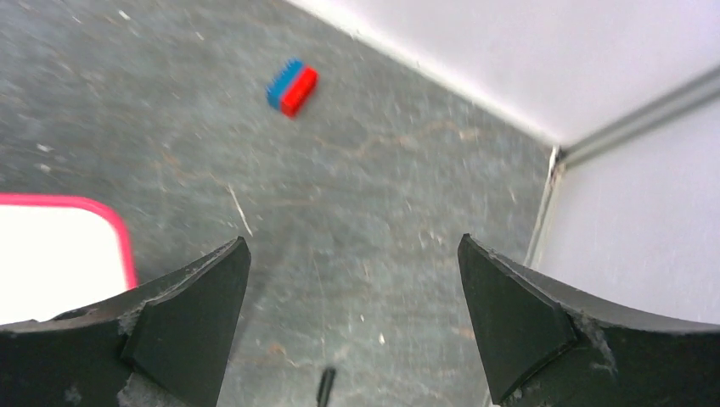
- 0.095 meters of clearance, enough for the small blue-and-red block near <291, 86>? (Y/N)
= Y
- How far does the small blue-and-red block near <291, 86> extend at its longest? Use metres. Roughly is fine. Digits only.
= 0.07
